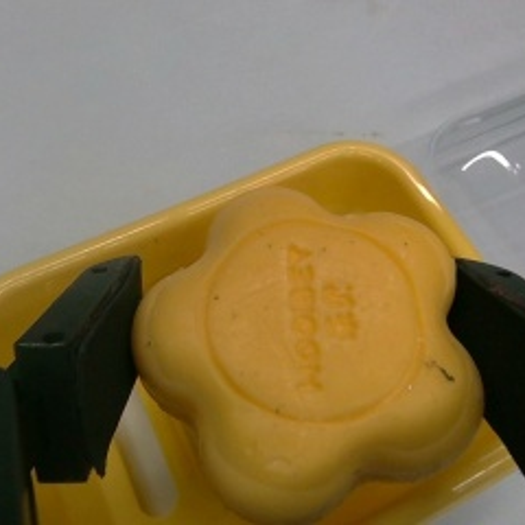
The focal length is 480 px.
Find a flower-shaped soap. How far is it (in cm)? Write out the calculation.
Position in the image: (300, 355)
Opposite edges: (248, 196), (359, 479)
Size in the image = sqrt((359 - 248)**2 + (479 - 196)**2) = 304 px
Actual size ~ 4.9 cm
Distance from the camera = focal length * actual size / size in the image = 480 * 4.9 / 304 = 7.7 cm
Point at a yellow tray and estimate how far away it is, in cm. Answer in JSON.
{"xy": [355, 176], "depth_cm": 13.8}
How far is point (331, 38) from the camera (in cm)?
20.1
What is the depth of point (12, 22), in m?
0.204
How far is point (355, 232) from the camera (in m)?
0.081
